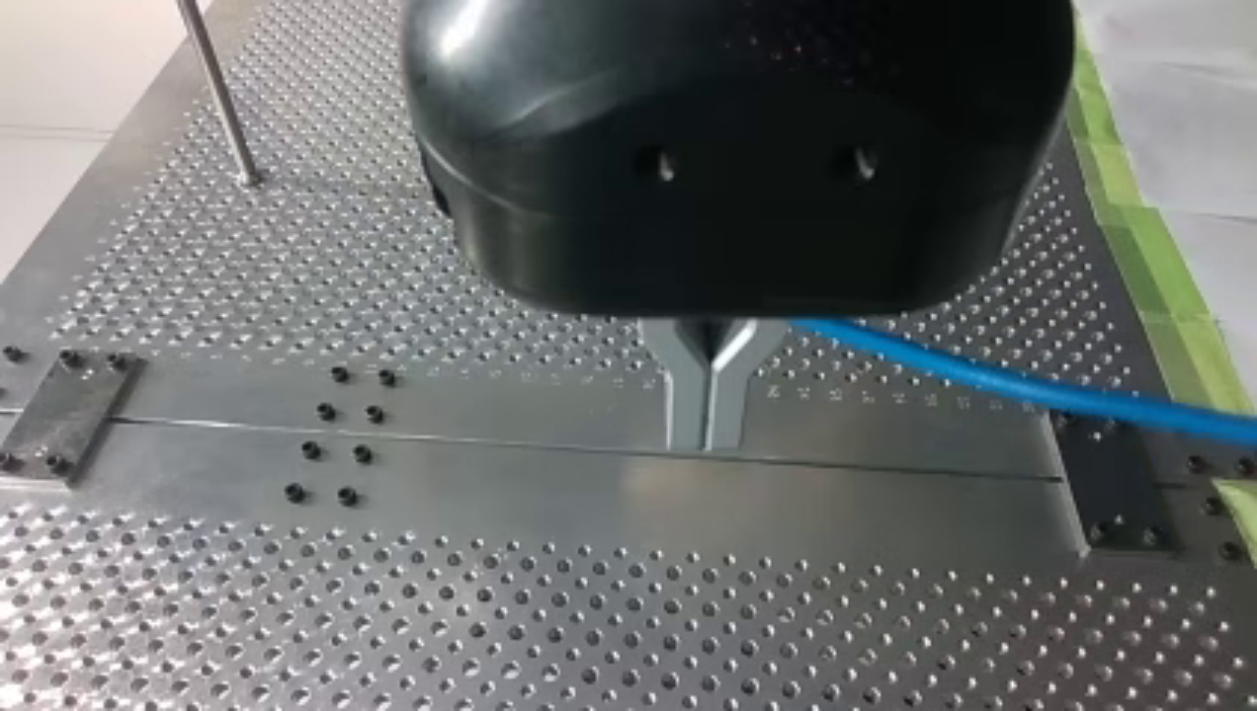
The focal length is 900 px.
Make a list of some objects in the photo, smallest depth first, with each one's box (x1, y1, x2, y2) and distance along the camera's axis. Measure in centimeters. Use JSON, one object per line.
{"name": "flat metal plate", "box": [0, 0, 1159, 477], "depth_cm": 63.6}
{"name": "thin metal rod", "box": [175, 0, 261, 187], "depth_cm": 70.1}

